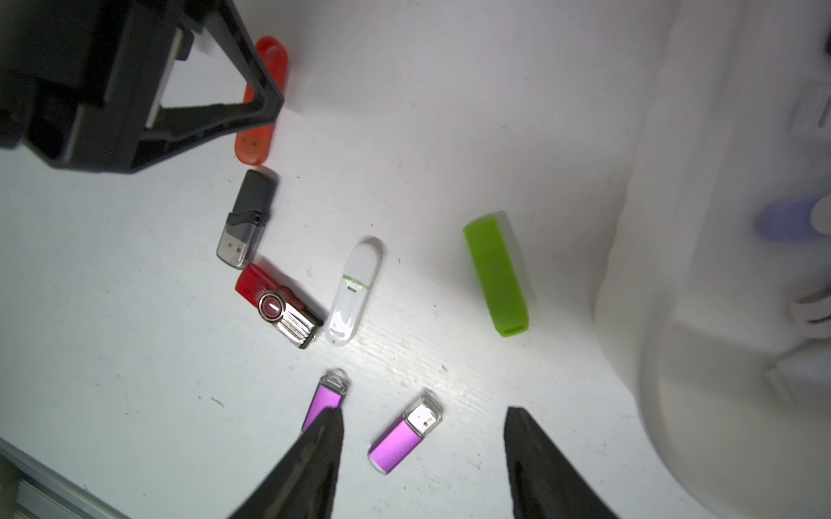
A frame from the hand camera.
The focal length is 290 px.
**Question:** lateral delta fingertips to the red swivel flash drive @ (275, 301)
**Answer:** 80 millimetres left, approximately.

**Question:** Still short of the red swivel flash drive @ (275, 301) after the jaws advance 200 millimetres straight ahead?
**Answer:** No.

